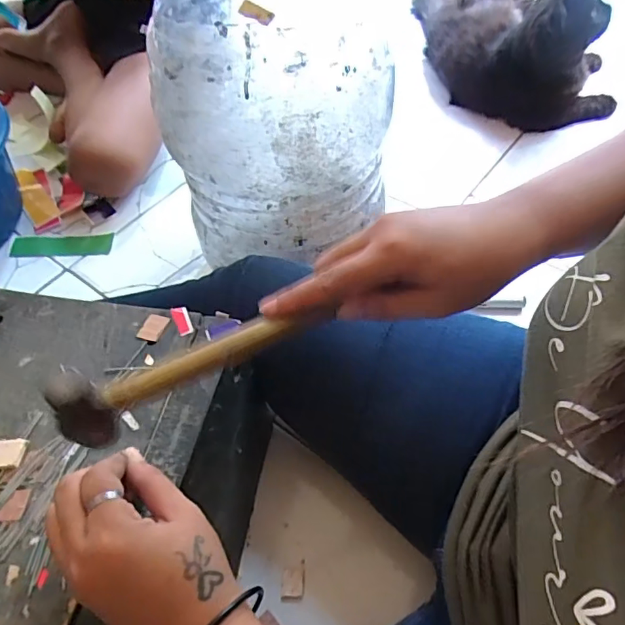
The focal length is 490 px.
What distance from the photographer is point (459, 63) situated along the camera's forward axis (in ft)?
2.865

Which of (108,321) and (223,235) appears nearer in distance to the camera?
(108,321)

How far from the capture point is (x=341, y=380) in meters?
0.433

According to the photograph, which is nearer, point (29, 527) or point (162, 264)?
point (29, 527)

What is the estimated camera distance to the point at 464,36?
89.4cm

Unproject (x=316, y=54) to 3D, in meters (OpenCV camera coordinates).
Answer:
(0.004, -0.208, 0.402)

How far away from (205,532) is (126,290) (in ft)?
1.640

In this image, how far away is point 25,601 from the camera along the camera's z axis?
288mm

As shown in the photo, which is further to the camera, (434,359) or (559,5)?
(559,5)

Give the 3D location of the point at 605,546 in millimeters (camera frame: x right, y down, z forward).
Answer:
(93, 74, 154)

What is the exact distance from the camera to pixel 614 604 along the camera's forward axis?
0.473 ft

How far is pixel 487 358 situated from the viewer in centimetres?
40.1

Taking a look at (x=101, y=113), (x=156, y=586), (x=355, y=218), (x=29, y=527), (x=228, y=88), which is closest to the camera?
(x=156, y=586)

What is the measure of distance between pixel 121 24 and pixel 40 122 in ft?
0.798

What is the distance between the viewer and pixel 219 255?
1.907ft

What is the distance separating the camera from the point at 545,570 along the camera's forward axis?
179 mm

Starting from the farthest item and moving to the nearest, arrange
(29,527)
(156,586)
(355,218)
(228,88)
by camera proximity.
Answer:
(355,218)
(228,88)
(29,527)
(156,586)

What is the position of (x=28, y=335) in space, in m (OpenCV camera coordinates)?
(-0.234, 0.019, 0.413)

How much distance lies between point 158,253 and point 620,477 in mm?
689

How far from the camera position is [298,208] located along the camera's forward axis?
497 mm

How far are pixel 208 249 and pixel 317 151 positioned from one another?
212 millimetres

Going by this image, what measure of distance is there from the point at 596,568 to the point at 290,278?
0.393m

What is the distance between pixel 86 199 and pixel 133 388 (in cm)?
66.1
